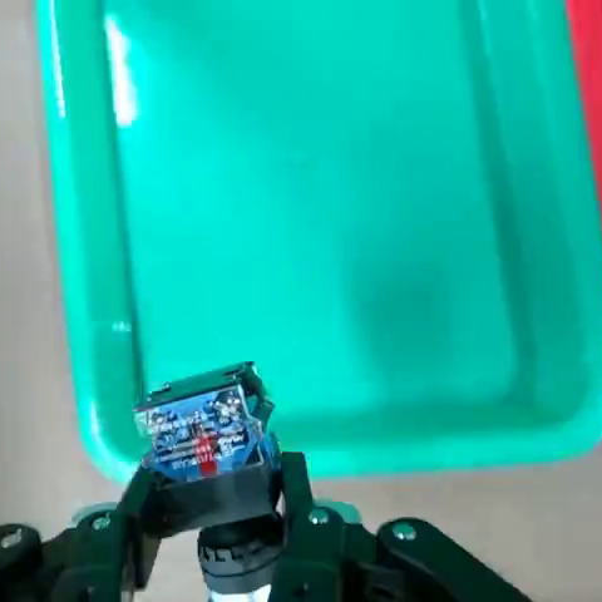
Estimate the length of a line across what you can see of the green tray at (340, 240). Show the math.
Real size ≈ 26.6 cm
Edge pixels: (59, 246), (598, 211)
Apparent size = √((598 − 59)² + (246 − 211)²) = 540 px
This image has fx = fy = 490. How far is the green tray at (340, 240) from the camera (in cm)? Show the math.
Distance = focal length × real size ÷ apparent size = 490 × 26.6 ÷ 540 = 24.1 cm
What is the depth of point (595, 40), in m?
0.214
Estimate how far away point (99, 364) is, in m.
0.267
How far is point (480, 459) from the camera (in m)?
0.218
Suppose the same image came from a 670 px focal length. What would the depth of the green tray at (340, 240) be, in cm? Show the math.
Distance = focal length × real size ÷ apparent size = 670 × 26.6 ÷ 540 = 33.0 cm
